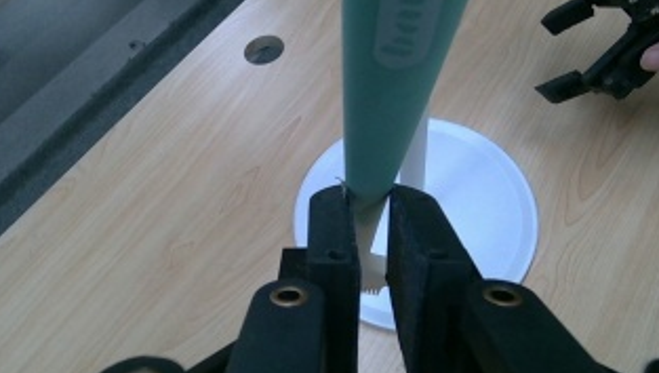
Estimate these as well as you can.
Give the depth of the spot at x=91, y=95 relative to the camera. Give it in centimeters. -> 141 cm
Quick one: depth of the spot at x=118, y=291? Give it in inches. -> 16 in
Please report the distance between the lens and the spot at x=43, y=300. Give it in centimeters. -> 42 cm
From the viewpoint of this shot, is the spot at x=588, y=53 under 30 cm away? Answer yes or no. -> No
